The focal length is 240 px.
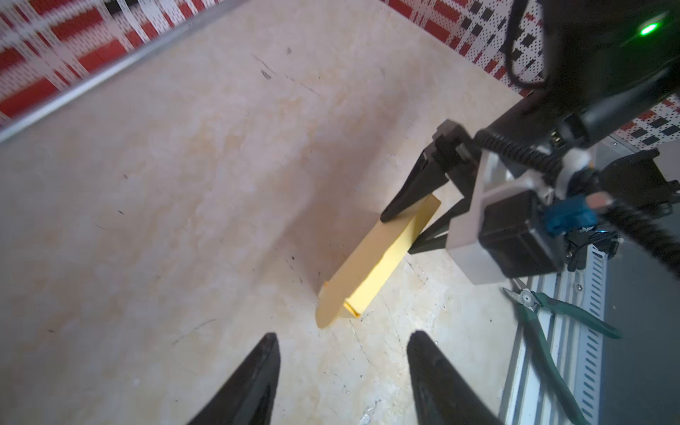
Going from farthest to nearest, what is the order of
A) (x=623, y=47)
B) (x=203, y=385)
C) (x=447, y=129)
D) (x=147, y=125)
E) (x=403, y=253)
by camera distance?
(x=147, y=125), (x=203, y=385), (x=403, y=253), (x=447, y=129), (x=623, y=47)

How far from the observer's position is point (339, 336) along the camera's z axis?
0.30 meters

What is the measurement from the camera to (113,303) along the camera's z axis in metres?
0.27

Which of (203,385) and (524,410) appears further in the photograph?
(524,410)

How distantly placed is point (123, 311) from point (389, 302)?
316 millimetres

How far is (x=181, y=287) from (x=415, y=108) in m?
0.48

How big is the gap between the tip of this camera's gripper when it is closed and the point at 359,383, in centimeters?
24.4

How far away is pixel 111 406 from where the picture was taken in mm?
238

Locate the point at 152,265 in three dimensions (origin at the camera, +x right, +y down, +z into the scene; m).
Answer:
(-0.234, 0.062, 0.289)

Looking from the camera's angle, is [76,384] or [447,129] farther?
[76,384]

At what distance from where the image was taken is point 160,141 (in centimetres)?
34.6

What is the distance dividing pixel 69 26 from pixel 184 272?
0.38 metres

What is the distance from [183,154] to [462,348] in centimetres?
46.9

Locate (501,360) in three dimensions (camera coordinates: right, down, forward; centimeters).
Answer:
(21.8, 19.7, 33.5)

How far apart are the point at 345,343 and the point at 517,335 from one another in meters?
0.26

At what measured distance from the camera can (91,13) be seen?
358mm

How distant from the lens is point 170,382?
25.4 centimetres

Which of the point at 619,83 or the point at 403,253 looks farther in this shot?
the point at 403,253

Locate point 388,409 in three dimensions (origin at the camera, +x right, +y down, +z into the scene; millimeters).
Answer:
(51, 223, 286)

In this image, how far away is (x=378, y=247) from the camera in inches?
9.05

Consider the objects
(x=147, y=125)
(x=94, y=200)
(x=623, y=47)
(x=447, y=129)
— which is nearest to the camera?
(x=623, y=47)

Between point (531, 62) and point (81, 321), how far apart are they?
0.91 metres

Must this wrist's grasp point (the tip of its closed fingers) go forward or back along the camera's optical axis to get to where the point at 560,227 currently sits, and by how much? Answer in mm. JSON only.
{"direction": "forward", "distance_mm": 19}

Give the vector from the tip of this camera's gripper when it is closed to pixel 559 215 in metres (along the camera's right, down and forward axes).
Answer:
(0.101, -0.049, 0.018)

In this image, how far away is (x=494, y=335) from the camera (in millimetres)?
345

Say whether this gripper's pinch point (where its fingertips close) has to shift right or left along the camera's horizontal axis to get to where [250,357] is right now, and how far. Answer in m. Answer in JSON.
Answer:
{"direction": "left", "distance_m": 0.030}

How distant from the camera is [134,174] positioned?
0.32 metres
